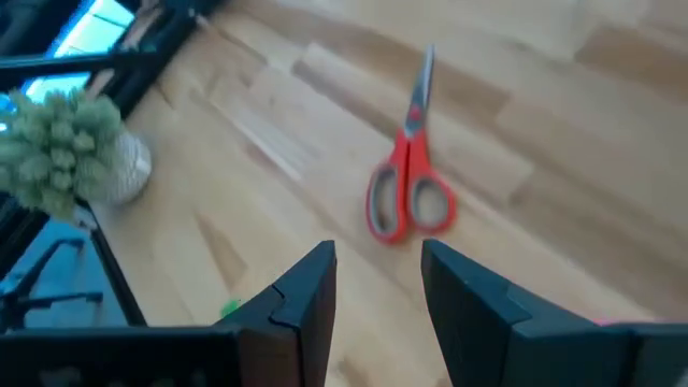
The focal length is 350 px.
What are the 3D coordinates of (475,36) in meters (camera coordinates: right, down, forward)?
(0.114, -0.145, 0.317)

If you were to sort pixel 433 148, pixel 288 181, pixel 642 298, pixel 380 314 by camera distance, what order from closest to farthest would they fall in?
pixel 642 298 → pixel 380 314 → pixel 433 148 → pixel 288 181

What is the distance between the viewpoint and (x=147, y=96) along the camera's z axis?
0.518 m

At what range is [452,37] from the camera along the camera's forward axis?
0.327m

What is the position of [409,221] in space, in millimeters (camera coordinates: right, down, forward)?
(48, 22, 288)

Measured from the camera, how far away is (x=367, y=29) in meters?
0.376

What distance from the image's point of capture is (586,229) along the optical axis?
9.18 inches

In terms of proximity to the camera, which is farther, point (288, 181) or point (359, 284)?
point (288, 181)

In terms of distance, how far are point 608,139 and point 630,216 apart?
0.187 feet

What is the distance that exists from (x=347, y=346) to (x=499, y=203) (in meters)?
0.163

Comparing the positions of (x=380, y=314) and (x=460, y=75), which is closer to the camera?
(x=380, y=314)

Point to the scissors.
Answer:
[409,184]

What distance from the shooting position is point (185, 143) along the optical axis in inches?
17.55

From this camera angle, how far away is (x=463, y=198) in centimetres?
27.5

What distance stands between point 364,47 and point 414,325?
0.912 ft

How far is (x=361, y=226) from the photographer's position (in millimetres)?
306

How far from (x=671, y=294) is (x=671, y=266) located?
17 mm

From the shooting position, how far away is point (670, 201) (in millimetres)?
219
